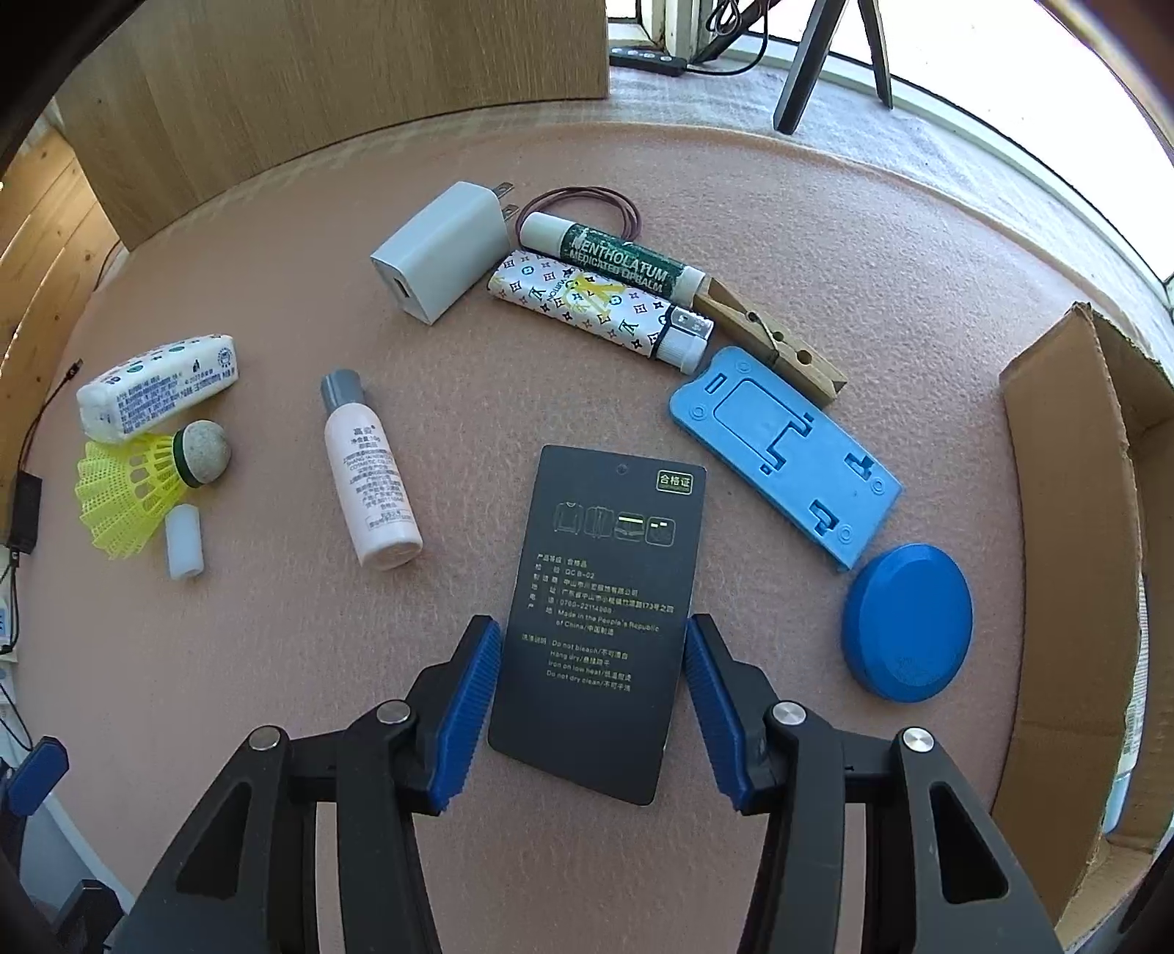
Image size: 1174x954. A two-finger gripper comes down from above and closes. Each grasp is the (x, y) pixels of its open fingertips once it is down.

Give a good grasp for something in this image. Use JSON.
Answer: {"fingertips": [[323, 493], [421, 431]]}

